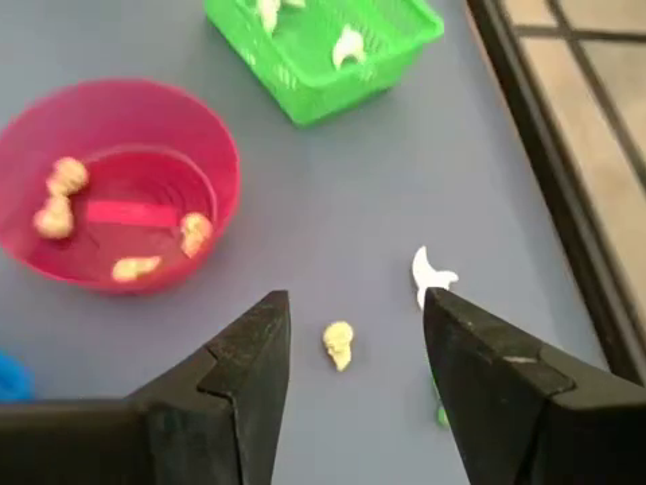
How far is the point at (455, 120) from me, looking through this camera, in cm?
Its depth is about 33.3 centimetres.
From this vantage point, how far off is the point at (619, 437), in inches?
1.9 inches, roughly.
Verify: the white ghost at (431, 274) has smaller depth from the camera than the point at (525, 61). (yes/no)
Yes.
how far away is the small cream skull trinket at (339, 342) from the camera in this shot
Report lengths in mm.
The small cream skull trinket at (339, 342) sits about 229 millimetres away.
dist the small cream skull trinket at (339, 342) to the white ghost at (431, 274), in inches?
About 2.8 inches apart.
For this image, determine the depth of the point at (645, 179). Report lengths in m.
Somewhere near 1.495 metres.
